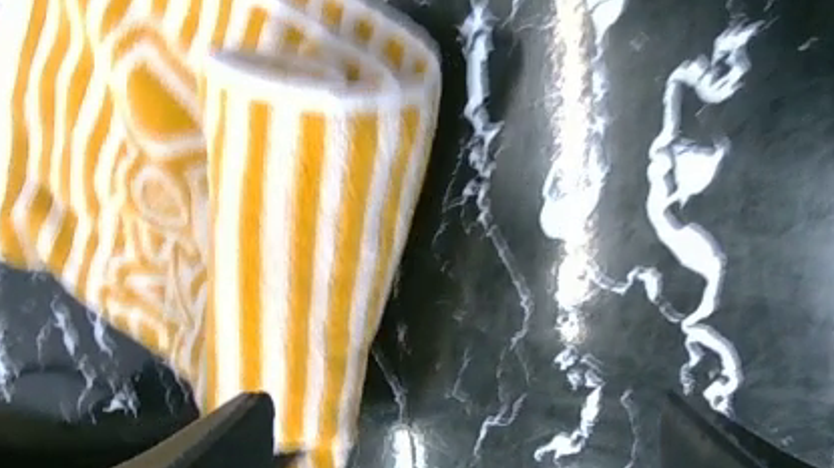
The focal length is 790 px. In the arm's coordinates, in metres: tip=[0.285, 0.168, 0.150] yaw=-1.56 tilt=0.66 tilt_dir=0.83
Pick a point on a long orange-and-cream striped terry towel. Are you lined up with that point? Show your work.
Long orange-and-cream striped terry towel: at (149, 55)
Spot straight below the gripper: (676, 206)
Gap right in the image ≈ -0.204 m
Gap up in the image ≈ 0.041 m
Image right, in the arm's axes = (cos(yaw), sin(yaw)) = (cos(-1.56), sin(-1.56)) = (0.011, -1.000)
Image up, in the arm's axes = (-sin(yaw), cos(yaw)) = (1.000, 0.011)
Move = gap right · image right + gap up · image up = -0.204 · (0.011, -1.000) + 0.041 · (1.000, 0.011) = (0.039, 0.204) m
Goal = tip + move = (0.285, 0.168) + (0.039, 0.204) = (0.324, 0.372) m
Distance to move = √(0.039² + 0.204²) = 0.208 m
Lined up (within 0.02 m)? 0.208 ≥ 0.02, so no
